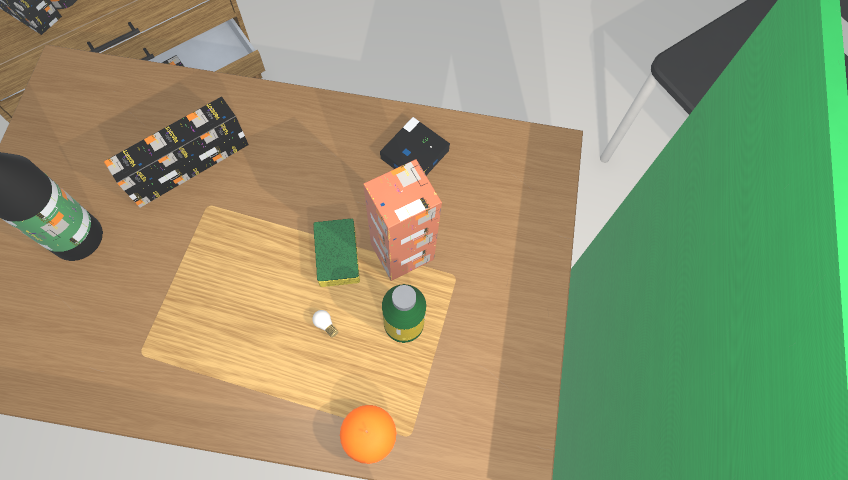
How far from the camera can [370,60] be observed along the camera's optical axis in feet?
6.701

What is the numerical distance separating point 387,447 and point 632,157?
141.0 cm

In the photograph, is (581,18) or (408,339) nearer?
(408,339)

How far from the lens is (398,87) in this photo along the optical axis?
2010mm

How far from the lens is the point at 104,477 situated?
1.581m

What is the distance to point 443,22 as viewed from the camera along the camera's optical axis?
6.904ft

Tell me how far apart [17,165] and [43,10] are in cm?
84.3

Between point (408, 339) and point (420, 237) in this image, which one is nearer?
point (420, 237)

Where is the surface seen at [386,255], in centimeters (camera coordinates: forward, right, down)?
(87.3, -5.1, 2.1)

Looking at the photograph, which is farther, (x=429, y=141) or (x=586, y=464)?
(x=586, y=464)

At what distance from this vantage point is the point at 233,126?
3.161 feet

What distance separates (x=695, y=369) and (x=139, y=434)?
73.1cm

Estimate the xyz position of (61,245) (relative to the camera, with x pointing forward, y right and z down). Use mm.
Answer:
(896, -503, 8)

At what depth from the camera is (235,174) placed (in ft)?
3.308

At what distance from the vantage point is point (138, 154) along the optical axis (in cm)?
92.0

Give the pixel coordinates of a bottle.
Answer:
(404,313)

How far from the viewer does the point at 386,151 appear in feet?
3.286

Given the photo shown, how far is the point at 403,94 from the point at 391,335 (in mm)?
1245
